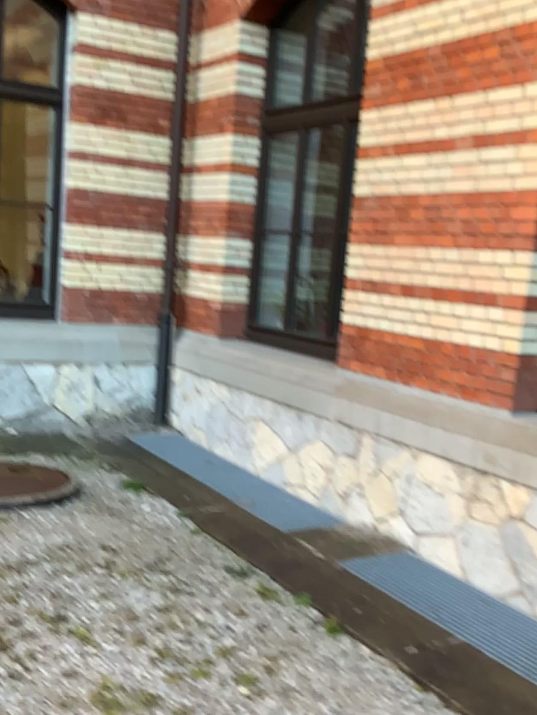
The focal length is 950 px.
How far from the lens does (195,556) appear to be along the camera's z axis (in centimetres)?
493

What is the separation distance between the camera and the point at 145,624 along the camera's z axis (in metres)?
3.96

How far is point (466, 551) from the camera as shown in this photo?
184 inches

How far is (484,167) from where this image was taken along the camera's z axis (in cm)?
480

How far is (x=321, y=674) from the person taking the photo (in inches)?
142

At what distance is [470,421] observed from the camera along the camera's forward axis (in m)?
4.70

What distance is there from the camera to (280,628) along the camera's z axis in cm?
402

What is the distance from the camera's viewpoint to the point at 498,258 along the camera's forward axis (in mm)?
4727

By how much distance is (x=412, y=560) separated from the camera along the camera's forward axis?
4.90 metres
